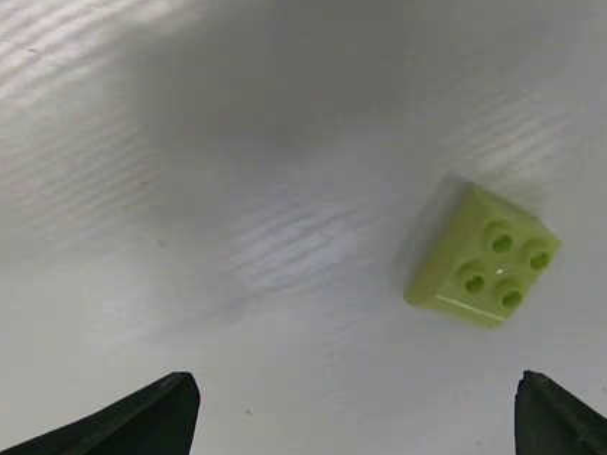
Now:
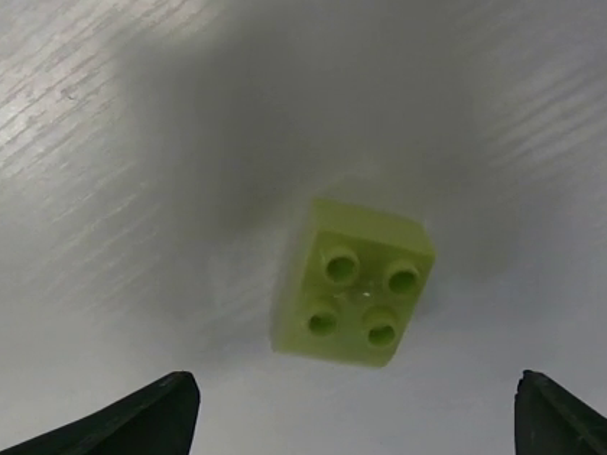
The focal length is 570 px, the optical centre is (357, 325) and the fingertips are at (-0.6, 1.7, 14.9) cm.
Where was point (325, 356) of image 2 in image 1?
[458, 311]
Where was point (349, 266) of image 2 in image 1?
[507, 243]
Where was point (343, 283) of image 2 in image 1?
[502, 255]
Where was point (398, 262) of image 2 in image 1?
[538, 245]
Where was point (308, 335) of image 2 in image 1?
[462, 292]
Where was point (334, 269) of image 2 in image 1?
[496, 244]
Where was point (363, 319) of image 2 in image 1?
[501, 286]
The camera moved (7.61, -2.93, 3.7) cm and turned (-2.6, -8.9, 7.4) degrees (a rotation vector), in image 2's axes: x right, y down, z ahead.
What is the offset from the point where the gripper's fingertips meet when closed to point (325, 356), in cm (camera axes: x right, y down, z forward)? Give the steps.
In image 1: (458, 311)
Lens distortion: small
With the camera's turn undone = (458, 311) rotated by (2.6, 8.9, -7.4) degrees = (548, 265)
Disparity in x = 548 - 325 = 223 px
Pixels from centre = 548 - 357 = 191 px
Depth = (focal length * move right - pixels from centre * move ahead) / disparity = (570 * 7.61 - 191 * 3.7) / 223 = (4337.7 - 706.7) / 223 = 3631 / 223 = 16.3 cm
Right of the camera = (x - centre x) * depth / focal length = (325 - 357) * 16.3 / 570 = -0.9 cm
Down from the camera = (y - centre y) * depth / focal length = (356 - 325) * 16.3 / 570 = 0.9 cm
From the fingertips = (right, down, depth) - fingertips = (-0.9, 0.9, 16.3) - (-0.6, 1.7, 14.9) = (-0.3, -0.8, 1.4) cm
If I closed now, would that point be between the fingertips? maybe
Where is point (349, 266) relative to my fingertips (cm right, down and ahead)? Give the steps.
In image 1: (507, 243)
Lens distortion: small
With the camera's turn undone = (507, 243) rotated by (2.6, 8.9, -7.4) degrees = (593, 185)
Disparity in x = 593 - 349 = 244 px
Pixels from centre = 593 - 357 = 236 px
Depth = (focal length * move right - pixels from centre * move ahead) / disparity = (570 * 7.61 - 236 * 3.7) / 244 = (4337.7 - 873.2) / 244 = 3464.5 / 244 = 14.2 cm
Right of the camera = (x - centre x) * depth / focal length = (349 - 357) * 14.2 / 570 = -0.2 cm
Down from the camera = (y - centre y) * depth / focal length = (266 - 325) * 14.2 / 570 = -1.5 cm
From the fingertips = (right, down, depth) - fingertips = (-0.2, -1.5, 14.2) - (-0.6, 1.7, 14.9) = (0.4, -3.2, -0.7) cm
If I closed now, would that point be between the fingertips? no
